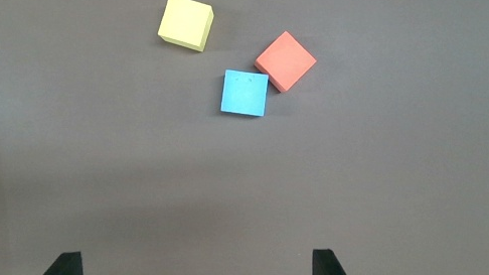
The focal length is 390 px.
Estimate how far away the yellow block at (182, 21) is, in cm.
56.0
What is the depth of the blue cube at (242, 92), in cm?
57.1
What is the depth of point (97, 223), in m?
0.62
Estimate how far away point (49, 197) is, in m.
0.62
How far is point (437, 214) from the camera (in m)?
0.60
